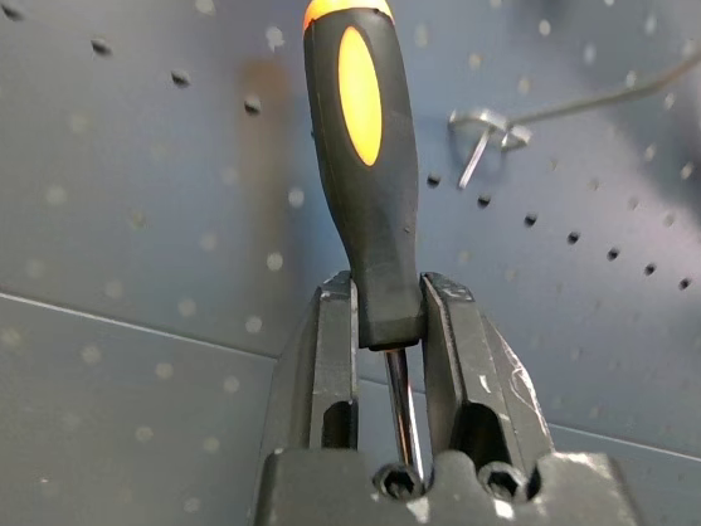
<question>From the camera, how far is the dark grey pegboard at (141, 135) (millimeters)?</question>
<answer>About 159 mm.</answer>
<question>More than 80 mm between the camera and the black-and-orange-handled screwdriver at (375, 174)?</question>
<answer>Yes.</answer>
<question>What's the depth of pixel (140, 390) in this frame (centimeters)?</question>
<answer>About 17.2 cm.</answer>
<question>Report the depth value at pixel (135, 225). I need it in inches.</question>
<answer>About 6.4 in.</answer>
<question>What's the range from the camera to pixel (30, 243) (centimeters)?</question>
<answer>About 15.5 cm.</answer>
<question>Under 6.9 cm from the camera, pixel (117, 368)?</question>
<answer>No.</answer>
